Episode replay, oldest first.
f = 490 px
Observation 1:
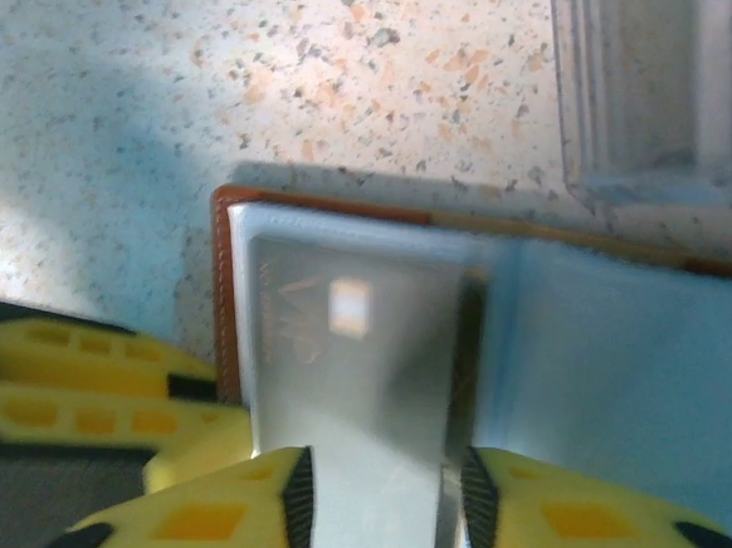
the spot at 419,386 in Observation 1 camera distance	10.0 centimetres
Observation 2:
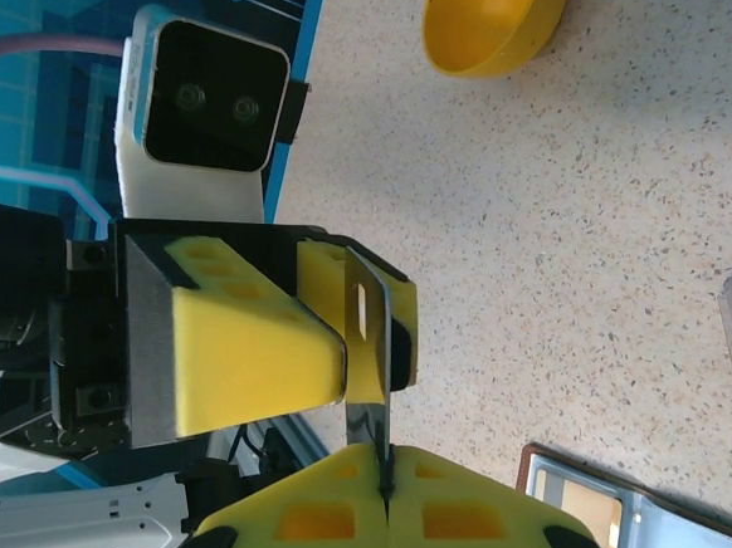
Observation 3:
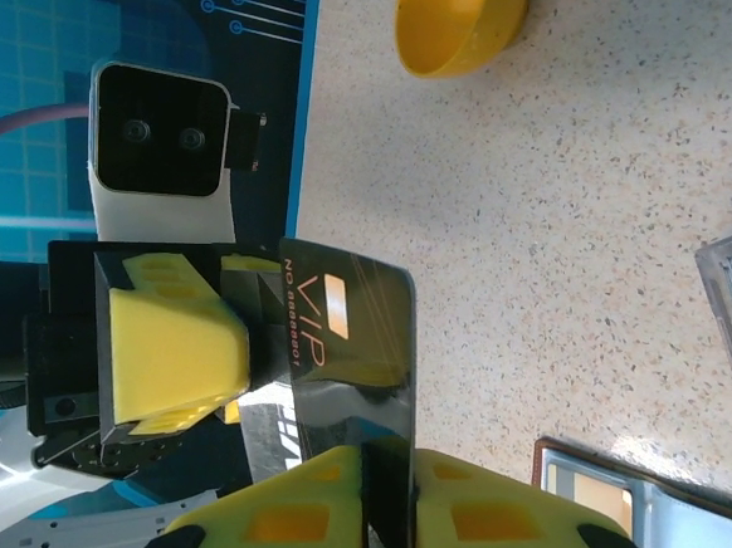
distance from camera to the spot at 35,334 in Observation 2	20.3 centimetres
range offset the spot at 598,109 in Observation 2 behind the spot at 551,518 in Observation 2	25.0 centimetres
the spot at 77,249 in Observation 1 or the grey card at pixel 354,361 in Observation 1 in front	The grey card at pixel 354,361 in Observation 1
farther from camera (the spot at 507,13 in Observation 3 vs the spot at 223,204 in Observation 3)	The spot at 507,13 in Observation 3
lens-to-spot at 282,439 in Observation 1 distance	12.3 centimetres
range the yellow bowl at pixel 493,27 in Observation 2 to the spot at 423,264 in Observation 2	19.5 centimetres
